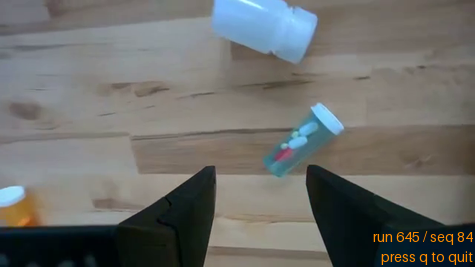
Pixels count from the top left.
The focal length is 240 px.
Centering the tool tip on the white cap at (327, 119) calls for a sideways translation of 0.049 meters right.
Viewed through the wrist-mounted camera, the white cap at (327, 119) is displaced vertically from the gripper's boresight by 0.006 meters up.
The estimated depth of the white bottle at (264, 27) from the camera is 0.145 meters.
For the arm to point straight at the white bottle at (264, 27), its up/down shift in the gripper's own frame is 0.065 meters up.
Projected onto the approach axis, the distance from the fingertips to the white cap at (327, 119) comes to 0.066 meters.
